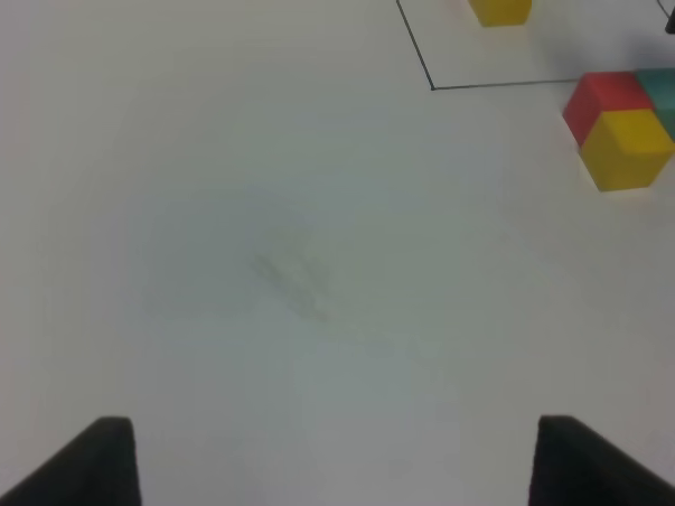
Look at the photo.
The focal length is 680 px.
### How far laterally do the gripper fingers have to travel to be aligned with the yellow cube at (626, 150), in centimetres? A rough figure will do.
18 cm right.

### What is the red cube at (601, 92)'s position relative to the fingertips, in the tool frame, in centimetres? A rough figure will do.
18 cm right, 1 cm up, 35 cm forward.

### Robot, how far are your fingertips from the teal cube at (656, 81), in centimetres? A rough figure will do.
42 cm.

